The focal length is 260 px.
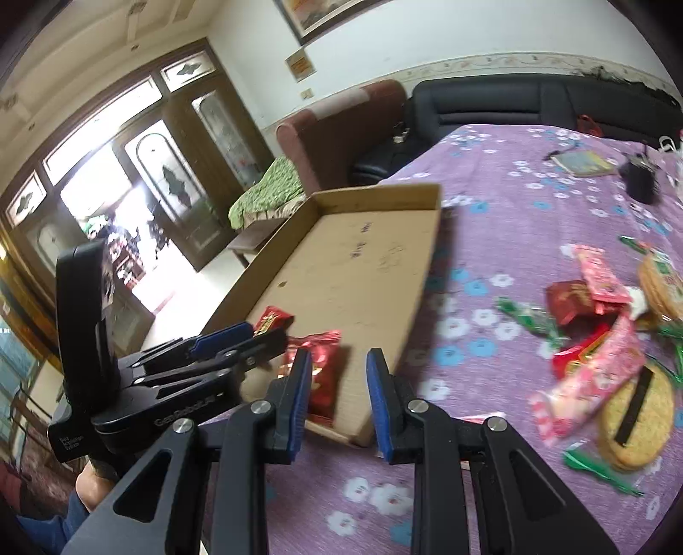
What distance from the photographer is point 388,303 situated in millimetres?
237

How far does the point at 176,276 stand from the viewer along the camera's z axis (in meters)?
2.867

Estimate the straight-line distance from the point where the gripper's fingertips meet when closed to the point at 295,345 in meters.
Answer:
0.096

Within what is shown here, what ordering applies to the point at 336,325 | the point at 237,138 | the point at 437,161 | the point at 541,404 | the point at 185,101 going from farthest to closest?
the point at 237,138
the point at 185,101
the point at 437,161
the point at 336,325
the point at 541,404

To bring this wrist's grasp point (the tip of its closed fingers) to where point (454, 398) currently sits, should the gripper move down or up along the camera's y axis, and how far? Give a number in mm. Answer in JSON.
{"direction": "down", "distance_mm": 40}

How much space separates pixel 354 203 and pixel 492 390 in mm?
306

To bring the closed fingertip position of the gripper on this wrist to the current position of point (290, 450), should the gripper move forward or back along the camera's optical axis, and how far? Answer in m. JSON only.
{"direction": "back", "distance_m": 0.064}

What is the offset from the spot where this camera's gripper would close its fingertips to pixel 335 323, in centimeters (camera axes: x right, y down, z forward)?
(-0.5, -0.3, 11.3)

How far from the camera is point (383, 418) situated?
0.241 ft

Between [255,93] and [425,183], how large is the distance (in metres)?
3.193

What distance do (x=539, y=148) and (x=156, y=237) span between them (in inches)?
135.54

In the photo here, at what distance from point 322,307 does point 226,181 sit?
3.078m

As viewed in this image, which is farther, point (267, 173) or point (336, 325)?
point (267, 173)

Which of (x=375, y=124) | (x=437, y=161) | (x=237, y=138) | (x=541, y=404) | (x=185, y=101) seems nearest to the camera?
(x=541, y=404)

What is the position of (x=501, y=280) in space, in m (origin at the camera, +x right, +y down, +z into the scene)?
(0.147, -0.006, 0.206)

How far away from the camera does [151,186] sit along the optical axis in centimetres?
213.6

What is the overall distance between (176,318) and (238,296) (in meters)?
2.424

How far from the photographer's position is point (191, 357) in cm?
17.8

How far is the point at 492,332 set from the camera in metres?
0.178

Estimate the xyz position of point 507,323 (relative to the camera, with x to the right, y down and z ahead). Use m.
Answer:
(0.133, 0.029, 0.176)

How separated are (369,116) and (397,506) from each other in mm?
1647

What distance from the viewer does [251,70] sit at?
207.1 centimetres

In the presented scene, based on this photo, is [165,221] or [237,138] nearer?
[165,221]

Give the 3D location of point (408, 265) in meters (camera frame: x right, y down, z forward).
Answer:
(0.071, -0.022, 0.263)

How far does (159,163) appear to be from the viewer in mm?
2115

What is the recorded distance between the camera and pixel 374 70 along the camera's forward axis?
1.447 metres

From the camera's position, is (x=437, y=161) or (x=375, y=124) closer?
(x=437, y=161)
